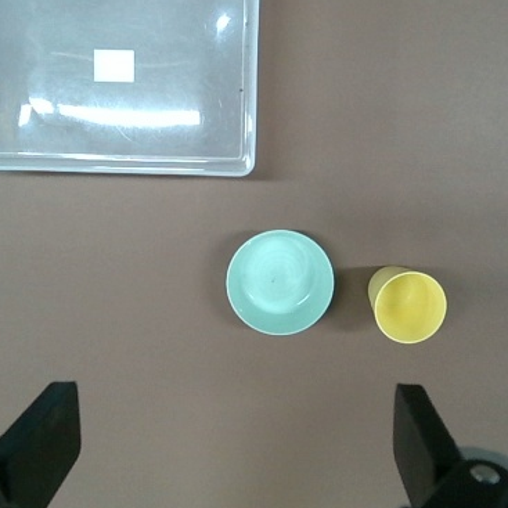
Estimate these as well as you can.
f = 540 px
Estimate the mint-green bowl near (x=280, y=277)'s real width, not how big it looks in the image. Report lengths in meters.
0.12 m.
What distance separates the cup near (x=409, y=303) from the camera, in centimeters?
63 cm.
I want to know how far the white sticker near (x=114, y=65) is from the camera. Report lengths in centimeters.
61 cm.
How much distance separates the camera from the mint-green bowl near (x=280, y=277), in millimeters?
642 mm.
